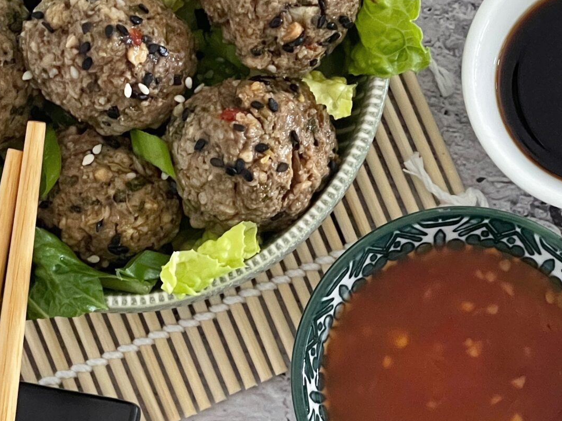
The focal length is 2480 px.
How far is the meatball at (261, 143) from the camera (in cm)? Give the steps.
Edge pixels: (166, 139), (336, 139)
Actual size ≈ 4.1 cm
Size in pixels = 336 - 166 = 170 px
Distance from the camera = focal length * actual size / size in pixels = 2480 * 4.1 / 170 = 59.8 cm
